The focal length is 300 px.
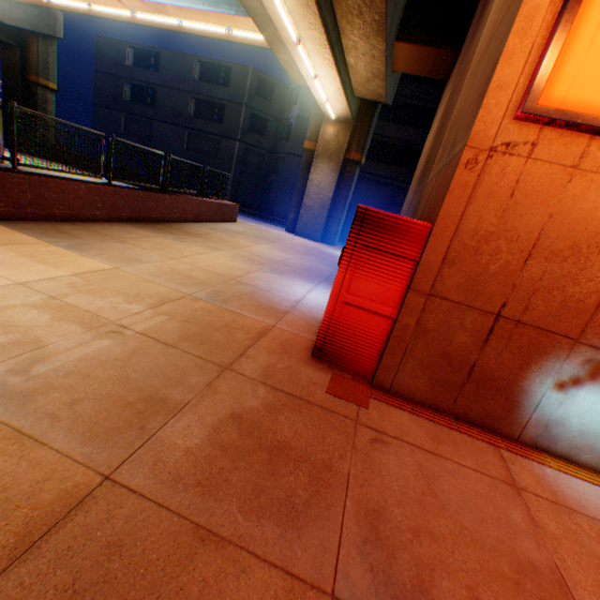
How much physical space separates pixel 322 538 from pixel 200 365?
1.98m

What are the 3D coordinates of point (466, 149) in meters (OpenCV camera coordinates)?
(1.61, -1.46, 2.90)

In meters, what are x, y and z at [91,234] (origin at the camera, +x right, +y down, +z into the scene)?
(-4.67, -1.46, 6.71)

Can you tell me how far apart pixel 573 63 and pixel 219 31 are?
48.5 feet

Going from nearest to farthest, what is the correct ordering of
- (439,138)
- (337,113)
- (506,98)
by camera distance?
1. (506,98)
2. (439,138)
3. (337,113)

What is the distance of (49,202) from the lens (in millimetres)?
6684

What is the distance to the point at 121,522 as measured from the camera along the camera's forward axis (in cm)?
167

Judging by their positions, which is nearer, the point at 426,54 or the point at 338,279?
the point at 338,279

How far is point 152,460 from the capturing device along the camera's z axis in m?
2.05

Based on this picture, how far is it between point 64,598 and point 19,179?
7.54 meters

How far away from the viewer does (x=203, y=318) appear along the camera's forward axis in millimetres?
4293

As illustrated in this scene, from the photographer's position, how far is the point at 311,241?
1673cm

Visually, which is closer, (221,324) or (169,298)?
(221,324)

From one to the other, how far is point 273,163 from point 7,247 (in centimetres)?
2809

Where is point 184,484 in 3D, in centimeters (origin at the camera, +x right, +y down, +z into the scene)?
(-76, 120, 196)

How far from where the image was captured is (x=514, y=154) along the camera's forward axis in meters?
2.81

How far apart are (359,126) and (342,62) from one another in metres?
5.29

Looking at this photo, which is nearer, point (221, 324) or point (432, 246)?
point (432, 246)

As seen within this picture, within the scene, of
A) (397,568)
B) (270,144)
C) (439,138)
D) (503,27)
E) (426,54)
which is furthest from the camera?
(270,144)

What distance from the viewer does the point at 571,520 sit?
254 cm

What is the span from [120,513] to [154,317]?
2.60 meters

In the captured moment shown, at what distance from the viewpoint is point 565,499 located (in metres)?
2.77

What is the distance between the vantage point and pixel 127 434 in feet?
7.20
